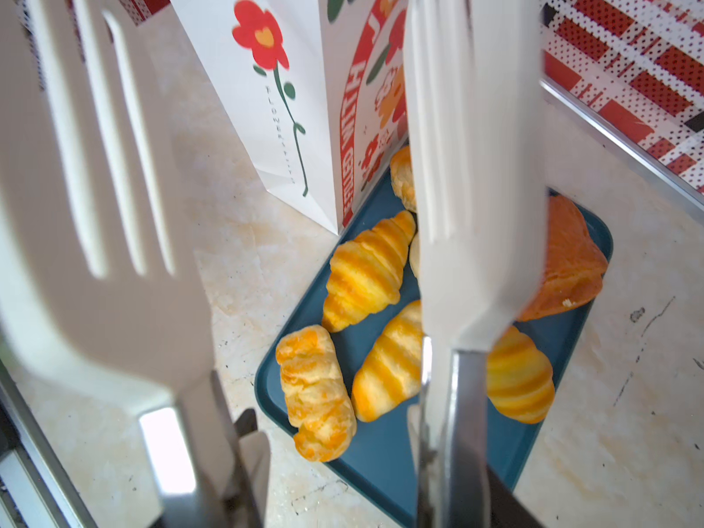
Camera-wise, point (254, 505) or point (303, 362), which is closer?
A) point (303, 362) B) point (254, 505)
B
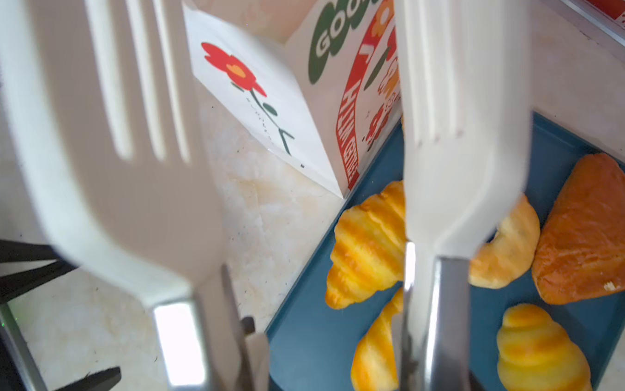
Camera-wise, point (600, 135) or point (28, 278), which is closer?
A) point (600, 135) B) point (28, 278)
B
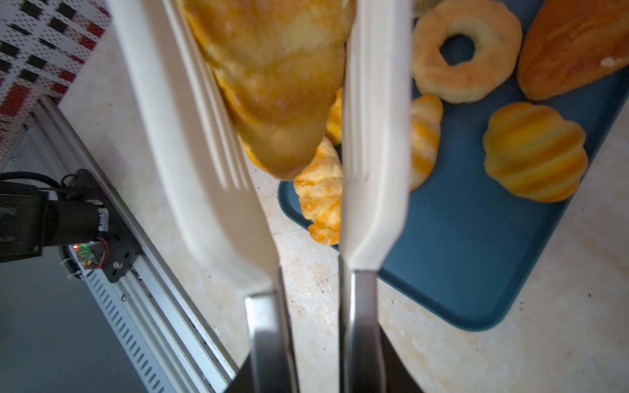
Camera-wise, point (530, 120) or point (66, 181), which is closer?
A) point (530, 120) B) point (66, 181)
A
